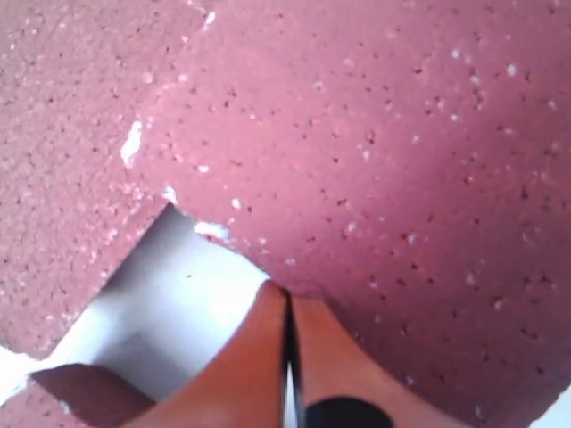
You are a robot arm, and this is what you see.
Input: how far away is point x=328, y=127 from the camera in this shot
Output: 0.101 meters.
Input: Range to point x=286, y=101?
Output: 0.103 meters.
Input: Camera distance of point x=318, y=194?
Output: 0.101 meters.
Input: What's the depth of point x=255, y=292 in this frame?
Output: 0.203 meters.
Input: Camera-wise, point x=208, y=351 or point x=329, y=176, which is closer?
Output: Point x=329, y=176.
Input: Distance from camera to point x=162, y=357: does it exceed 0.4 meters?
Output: No.
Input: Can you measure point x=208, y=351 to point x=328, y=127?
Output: 0.139 meters.
